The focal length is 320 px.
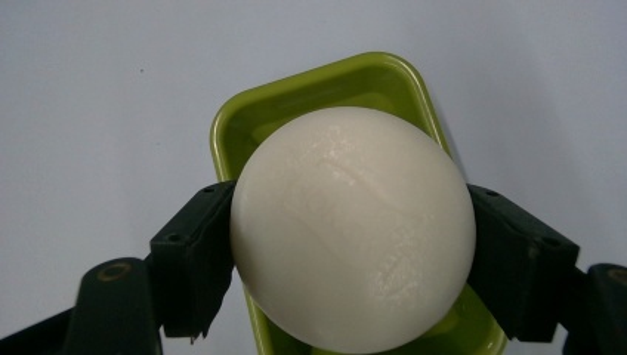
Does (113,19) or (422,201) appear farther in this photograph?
(113,19)

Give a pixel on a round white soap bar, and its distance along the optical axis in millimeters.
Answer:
(354,228), 72 millimeters

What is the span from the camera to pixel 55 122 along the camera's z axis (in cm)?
18.8

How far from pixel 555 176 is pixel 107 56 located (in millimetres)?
252

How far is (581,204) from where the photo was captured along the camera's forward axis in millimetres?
147

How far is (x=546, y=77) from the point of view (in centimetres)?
15.9

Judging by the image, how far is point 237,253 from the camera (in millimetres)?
80

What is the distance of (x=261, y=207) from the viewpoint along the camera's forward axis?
3.01 inches

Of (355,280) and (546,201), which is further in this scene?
(546,201)

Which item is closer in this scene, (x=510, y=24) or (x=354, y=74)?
(x=354, y=74)

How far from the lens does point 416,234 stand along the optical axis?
0.235ft

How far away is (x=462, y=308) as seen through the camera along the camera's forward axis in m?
0.13

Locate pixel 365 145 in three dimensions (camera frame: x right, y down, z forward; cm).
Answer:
(1.3, -0.7, 7.6)

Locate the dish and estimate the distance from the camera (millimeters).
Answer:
(311, 92), 139 millimeters

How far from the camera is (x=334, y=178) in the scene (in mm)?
74

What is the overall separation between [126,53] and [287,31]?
0.321 ft

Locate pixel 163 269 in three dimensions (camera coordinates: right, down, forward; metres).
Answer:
(-0.031, 0.019, 0.065)

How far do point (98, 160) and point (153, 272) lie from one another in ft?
0.48

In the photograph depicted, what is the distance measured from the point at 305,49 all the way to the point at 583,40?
0.14m
